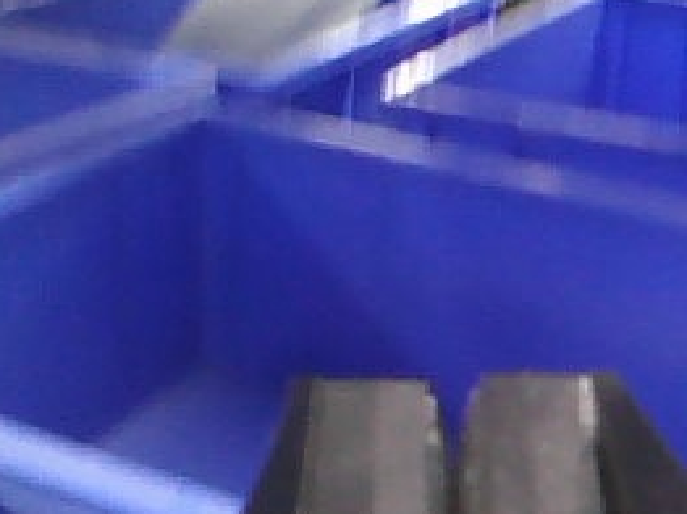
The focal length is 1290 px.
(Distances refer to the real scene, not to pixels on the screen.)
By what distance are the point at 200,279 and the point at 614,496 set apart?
2.438 feet

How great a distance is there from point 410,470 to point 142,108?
0.73m

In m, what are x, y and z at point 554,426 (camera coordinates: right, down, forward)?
(0.017, 0.014, 0.108)

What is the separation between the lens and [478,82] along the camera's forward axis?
98.9cm

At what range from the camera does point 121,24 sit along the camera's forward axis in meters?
1.33

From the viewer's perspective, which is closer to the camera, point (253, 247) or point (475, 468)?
point (475, 468)

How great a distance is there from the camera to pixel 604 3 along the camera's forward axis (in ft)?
4.00

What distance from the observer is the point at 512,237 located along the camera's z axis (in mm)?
685

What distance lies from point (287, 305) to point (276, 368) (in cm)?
3.9

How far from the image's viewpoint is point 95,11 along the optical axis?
1300 millimetres

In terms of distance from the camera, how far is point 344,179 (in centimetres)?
74.2

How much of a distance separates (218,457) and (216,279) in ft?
0.43

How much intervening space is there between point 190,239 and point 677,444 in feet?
1.06

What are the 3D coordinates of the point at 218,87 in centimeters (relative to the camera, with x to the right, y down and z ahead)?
(-8.4, -11.4, 87.5)

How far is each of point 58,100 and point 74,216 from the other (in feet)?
0.91

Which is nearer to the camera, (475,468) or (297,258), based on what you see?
(475,468)

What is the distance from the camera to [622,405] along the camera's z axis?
0.371ft

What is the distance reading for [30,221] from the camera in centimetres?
66.6

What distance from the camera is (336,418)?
109mm

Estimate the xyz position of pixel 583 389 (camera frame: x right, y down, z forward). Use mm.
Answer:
(21, 11, 113)
